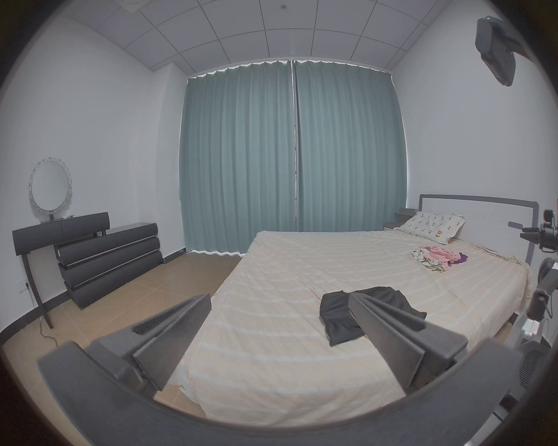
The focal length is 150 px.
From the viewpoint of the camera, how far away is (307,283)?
1.997 feet

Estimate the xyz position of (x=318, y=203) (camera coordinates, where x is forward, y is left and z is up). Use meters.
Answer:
(1.864, -0.516, 0.254)

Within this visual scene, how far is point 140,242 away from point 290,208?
73.33 inches

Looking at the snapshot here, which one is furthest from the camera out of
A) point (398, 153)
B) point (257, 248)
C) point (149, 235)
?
point (398, 153)

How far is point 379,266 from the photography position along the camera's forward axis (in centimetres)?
71.7

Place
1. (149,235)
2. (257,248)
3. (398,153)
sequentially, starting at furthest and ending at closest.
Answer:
1. (398,153)
2. (149,235)
3. (257,248)

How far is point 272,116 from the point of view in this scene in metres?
1.721

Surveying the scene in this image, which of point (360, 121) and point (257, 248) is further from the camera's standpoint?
point (360, 121)

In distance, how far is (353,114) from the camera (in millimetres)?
1636

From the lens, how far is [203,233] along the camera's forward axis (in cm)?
206.9

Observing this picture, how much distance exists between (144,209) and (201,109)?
1.624 metres

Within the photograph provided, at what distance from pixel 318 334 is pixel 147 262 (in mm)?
1941

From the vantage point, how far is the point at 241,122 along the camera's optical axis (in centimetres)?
176.0

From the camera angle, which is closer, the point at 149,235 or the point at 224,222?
the point at 149,235

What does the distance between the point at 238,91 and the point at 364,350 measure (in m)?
2.706

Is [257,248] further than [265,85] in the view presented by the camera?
No

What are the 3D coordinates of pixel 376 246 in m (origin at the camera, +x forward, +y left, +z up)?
(1.045, -0.769, -0.180)

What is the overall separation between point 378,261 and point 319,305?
55.3cm

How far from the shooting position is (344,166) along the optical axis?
1.768 m

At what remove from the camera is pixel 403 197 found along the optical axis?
1.769m

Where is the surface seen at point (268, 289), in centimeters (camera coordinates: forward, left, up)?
(57.0, 3.9, -26.3)

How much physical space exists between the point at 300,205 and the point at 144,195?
2.013 meters

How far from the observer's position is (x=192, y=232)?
2.074 metres
